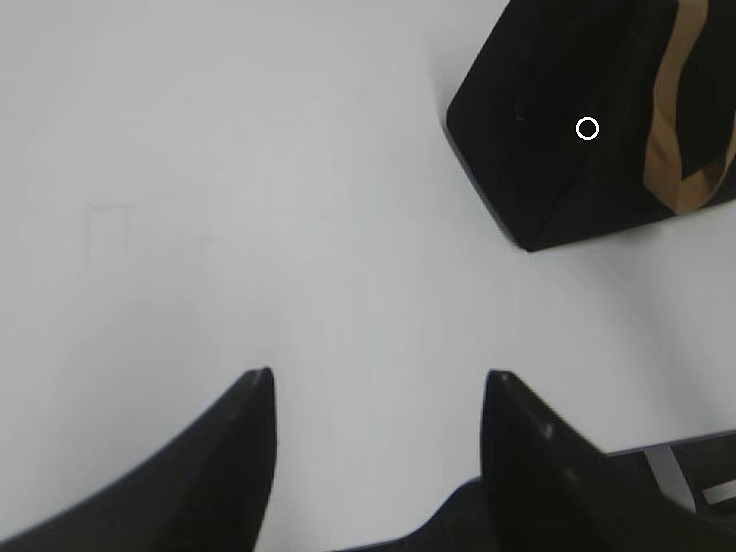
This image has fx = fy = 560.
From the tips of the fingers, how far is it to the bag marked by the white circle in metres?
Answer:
Approximately 0.253 m
